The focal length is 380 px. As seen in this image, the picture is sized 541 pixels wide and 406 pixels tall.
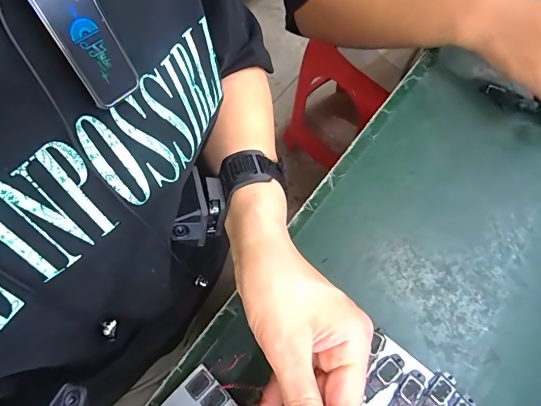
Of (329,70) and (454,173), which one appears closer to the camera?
(454,173)

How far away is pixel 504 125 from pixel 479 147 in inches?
1.66

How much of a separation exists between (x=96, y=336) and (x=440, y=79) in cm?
39.8

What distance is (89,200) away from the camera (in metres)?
0.209

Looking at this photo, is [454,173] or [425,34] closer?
[454,173]

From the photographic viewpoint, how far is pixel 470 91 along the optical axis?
394 millimetres

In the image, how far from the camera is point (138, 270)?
0.259 metres

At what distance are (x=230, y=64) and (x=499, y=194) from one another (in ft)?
0.864

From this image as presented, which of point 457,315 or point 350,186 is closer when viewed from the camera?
point 457,315

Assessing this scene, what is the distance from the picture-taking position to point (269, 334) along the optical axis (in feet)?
0.697

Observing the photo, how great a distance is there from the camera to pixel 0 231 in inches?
7.11

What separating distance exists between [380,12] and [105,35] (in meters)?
0.382

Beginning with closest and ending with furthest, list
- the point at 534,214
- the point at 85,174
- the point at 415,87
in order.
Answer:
the point at 85,174 < the point at 534,214 < the point at 415,87

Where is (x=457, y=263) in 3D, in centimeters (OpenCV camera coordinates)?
(15.6, 5.0, 31.8)

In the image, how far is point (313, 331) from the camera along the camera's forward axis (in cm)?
22.0

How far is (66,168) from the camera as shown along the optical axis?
19.5 cm

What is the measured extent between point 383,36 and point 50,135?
0.410 metres

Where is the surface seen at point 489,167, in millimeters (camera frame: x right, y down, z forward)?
(205, -34, 357)

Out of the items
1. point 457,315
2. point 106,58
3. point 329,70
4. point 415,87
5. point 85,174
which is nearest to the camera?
point 106,58

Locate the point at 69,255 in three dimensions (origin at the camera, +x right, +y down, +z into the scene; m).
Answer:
(-0.111, 0.029, 0.209)

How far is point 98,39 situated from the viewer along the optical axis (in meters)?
0.175

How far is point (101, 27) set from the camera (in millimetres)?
176

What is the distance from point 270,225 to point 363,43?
0.345 m
